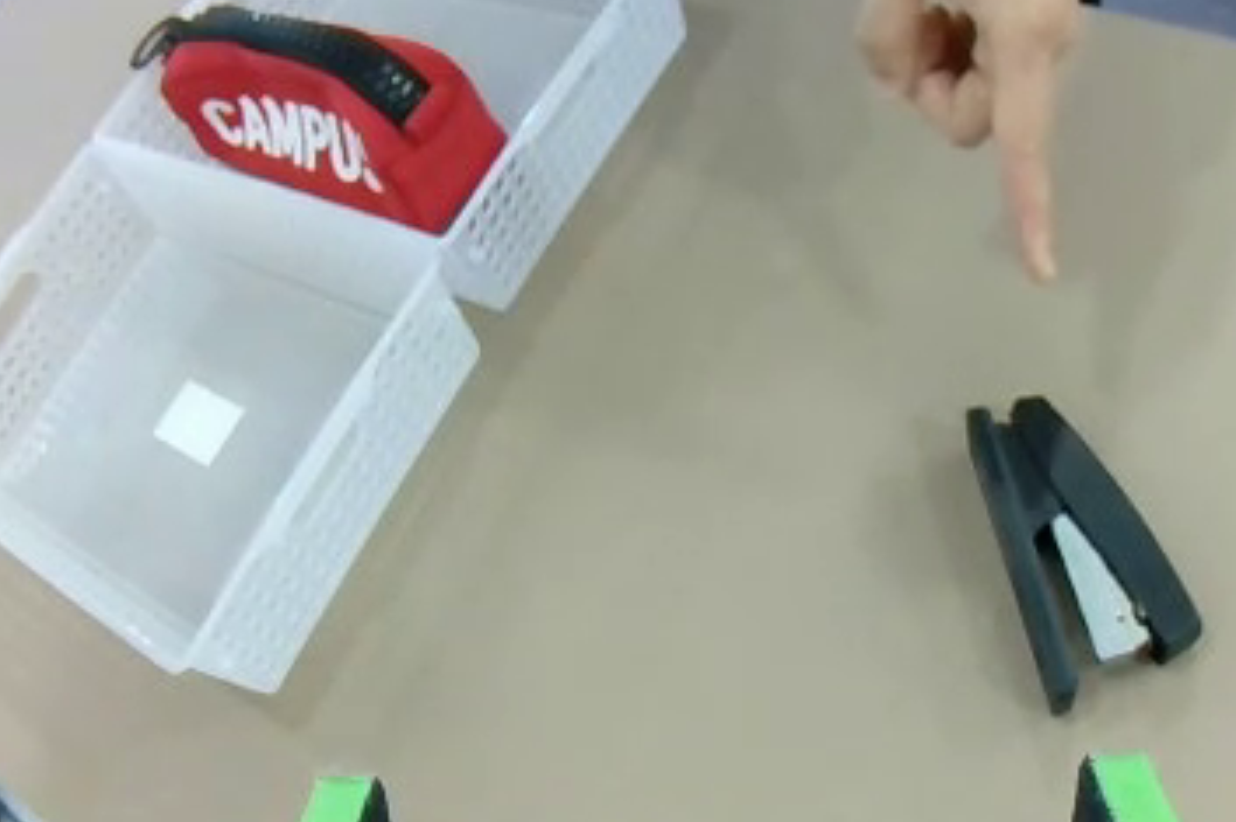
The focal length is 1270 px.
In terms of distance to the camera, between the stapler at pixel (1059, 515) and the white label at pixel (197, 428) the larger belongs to the white label.
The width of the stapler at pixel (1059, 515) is 5.2 cm.
